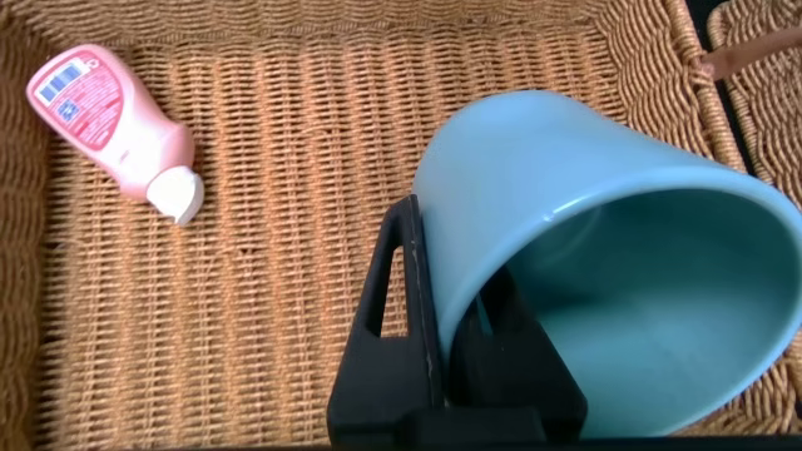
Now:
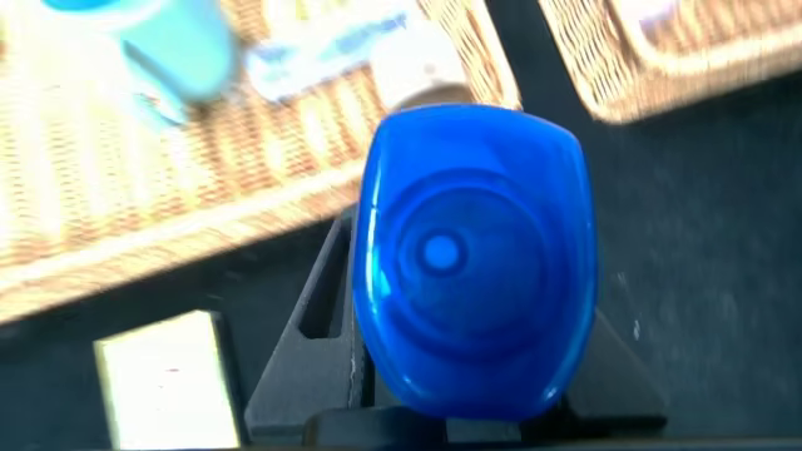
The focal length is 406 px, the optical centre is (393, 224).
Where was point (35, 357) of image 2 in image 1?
out of view
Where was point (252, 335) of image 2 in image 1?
out of view
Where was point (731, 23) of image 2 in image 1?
out of view
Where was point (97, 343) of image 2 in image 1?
out of view
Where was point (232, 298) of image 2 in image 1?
out of view
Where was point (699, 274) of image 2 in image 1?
out of view
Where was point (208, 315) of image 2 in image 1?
out of view
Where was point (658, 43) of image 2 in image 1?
out of view
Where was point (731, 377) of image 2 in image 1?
out of view
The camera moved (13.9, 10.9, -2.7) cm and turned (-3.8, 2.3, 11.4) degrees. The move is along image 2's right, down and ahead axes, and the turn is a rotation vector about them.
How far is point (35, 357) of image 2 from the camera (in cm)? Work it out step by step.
Same point in image 1: out of view, so can't triangulate
Depth by eye ≈ 24.3 cm
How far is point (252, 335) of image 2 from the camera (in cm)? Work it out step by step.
Same point in image 1: out of view, so can't triangulate
Depth by eye ≈ 25.5 cm
